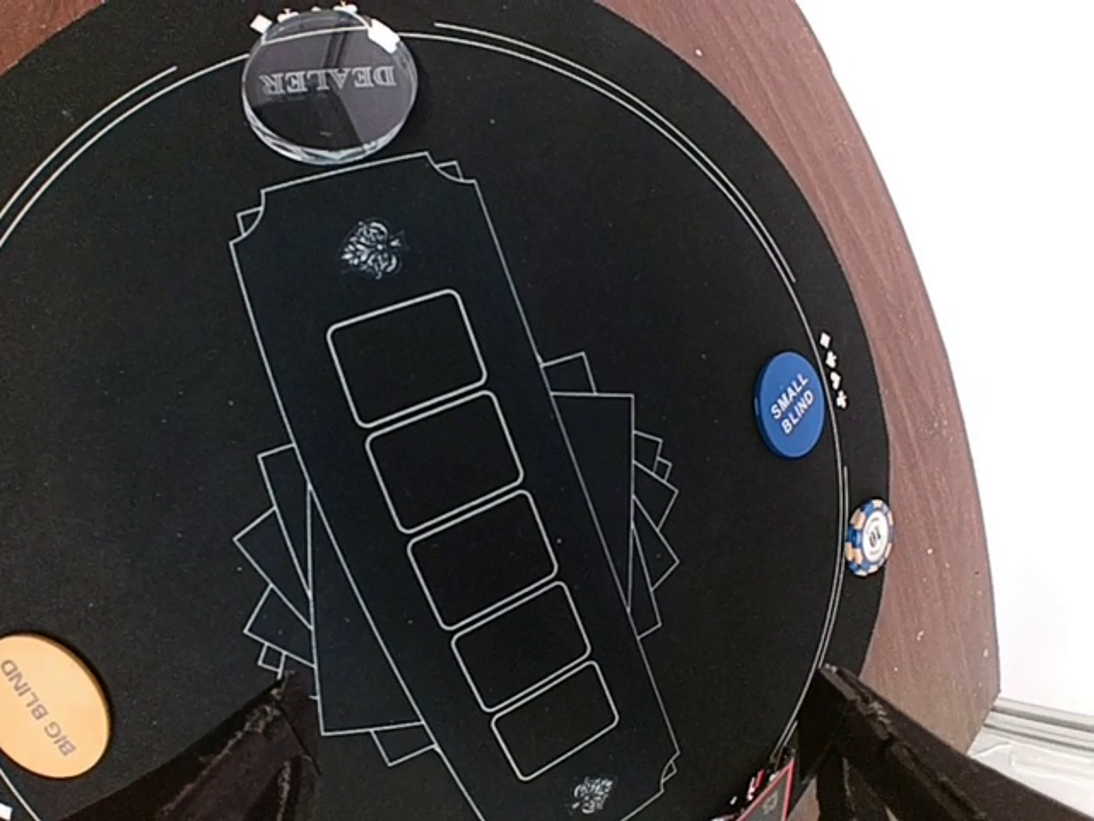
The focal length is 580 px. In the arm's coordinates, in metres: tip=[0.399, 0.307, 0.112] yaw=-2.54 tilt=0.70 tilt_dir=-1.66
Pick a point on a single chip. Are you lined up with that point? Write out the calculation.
Single chip: at (870, 539)
Where the gripper would land if lowered vertically: (423, 608)
Error right in the image ≈ 0.234 m
Error up in the image ≈ 0.000 m
Image right, in the arm's axes = (cos(yaw), sin(yaw)) = (cos(-2.54), sin(-2.54)) = (-0.824, -0.566)
Image up, in the arm's axes = (-sin(yaw), cos(yaw)) = (0.566, -0.824)
Move = error right × image right + error up × image up = 0.234 × (-0.824, -0.566) + 0.000 × (0.566, -0.824) = (-0.193, -0.132) m
New position = tip + move = (0.399, 0.307) + (-0.193, -0.132) = (0.206, 0.175) m
Distance to move = √((-0.193)² + (-0.132)²) = 0.234 m
Lined up (within 0.02 m)? 0.234 ≥ 0.02, so no
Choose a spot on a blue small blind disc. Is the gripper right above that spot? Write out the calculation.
Blue small blind disc: at (790, 402)
Where the gripper would land if lowered vertically: (423, 608)
Error right in the image ≈ 0.167 m
Error up in the image ≈ 0.072 m
Image right, in the arm's axes = (cos(yaw), sin(yaw)) = (cos(-2.54), sin(-2.54)) = (-0.824, -0.566)
Image up, in the arm's axes = (-sin(yaw), cos(yaw)) = (0.566, -0.824)
Move = error right × image right + error up × image up = 0.167 × (-0.824, -0.566) + 0.072 × (0.566, -0.824) = (-0.097, -0.154) m
New position = tip + move = (0.399, 0.307) + (-0.097, -0.154) = (0.302, 0.153) m
Distance to move = √((-0.097)² + (-0.154)²) = 0.182 m
Lined up (within 0.02 m)? 0.182 ≥ 0.02, so no
